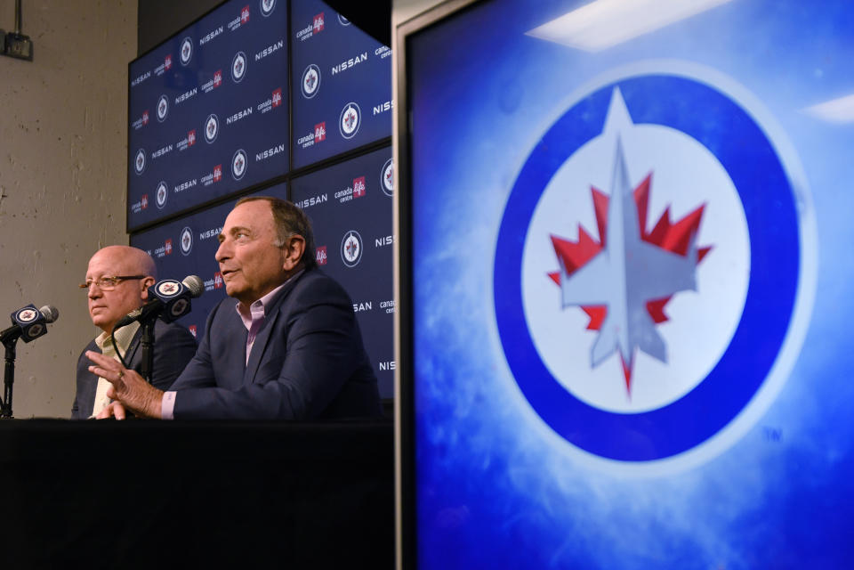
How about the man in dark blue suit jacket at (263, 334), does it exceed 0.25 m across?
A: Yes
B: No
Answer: A
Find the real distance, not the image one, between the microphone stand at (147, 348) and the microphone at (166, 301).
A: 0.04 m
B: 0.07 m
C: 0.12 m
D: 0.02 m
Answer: C
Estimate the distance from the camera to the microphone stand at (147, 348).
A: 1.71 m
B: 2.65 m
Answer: B
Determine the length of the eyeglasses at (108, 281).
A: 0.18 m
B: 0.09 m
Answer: A
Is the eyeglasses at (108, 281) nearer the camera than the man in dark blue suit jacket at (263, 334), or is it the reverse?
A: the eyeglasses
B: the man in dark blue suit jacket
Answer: B
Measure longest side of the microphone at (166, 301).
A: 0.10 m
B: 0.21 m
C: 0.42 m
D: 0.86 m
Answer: B
